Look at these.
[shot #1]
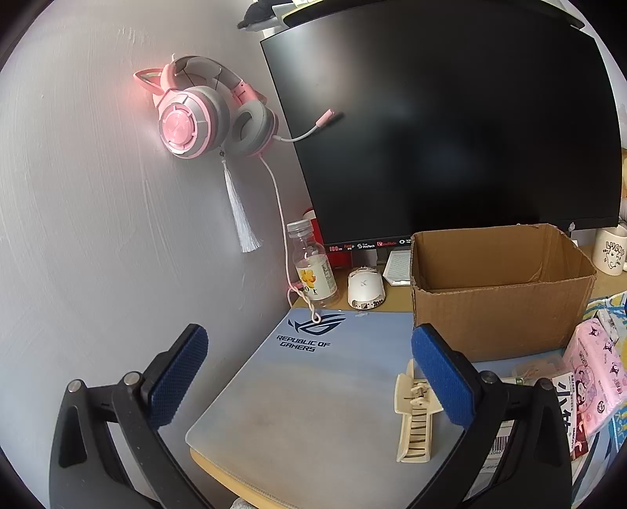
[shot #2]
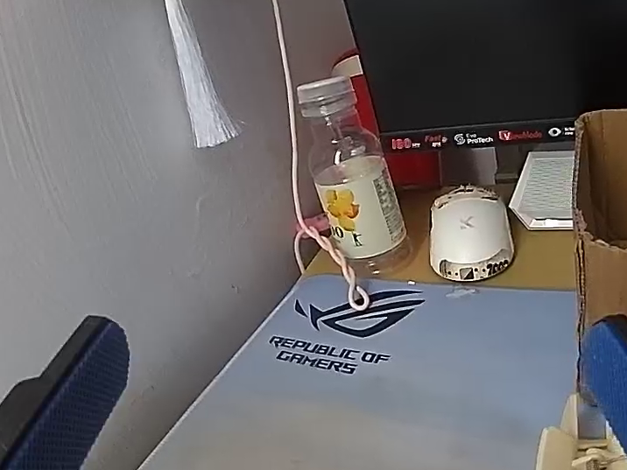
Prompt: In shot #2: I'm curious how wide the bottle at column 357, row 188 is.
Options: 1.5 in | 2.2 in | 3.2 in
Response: 2.2 in

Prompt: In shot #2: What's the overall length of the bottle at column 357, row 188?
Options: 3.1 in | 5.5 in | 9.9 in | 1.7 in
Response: 5.5 in

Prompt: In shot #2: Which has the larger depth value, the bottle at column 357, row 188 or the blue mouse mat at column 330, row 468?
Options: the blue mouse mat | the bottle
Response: the bottle

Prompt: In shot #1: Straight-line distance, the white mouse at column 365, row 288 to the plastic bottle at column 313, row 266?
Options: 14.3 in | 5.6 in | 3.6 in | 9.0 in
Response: 3.6 in

